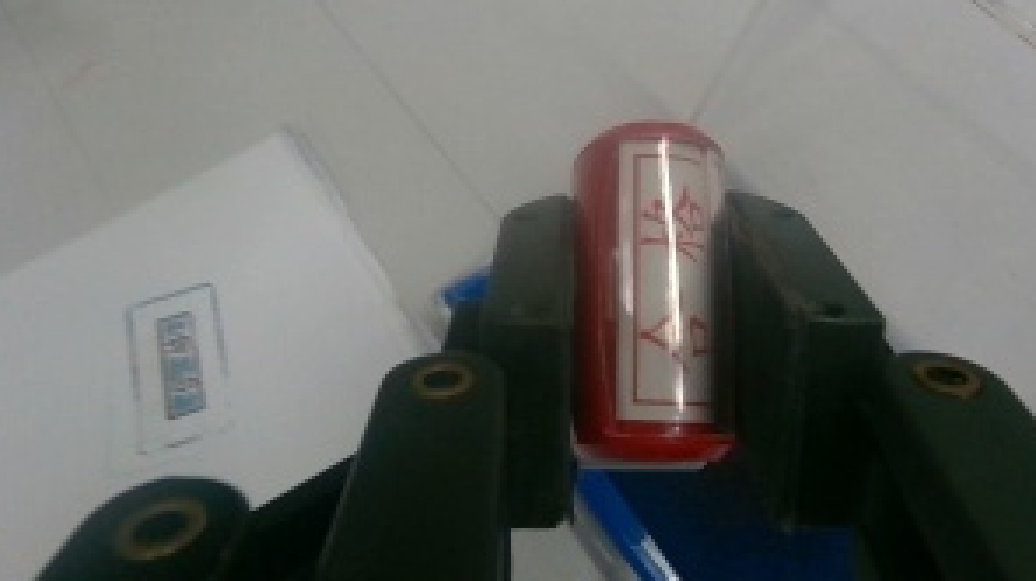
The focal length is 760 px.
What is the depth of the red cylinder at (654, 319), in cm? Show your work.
Physical span: about 4.2 cm
Edges: (654, 124), (654, 467)
Span in the image = 467 - 124 = 343 px
Depth = focal length * physical span / span in the image = 760 * 4.2 / 343 = 9.3 cm
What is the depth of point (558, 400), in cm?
7.7
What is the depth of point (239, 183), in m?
0.231
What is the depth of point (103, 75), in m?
0.255
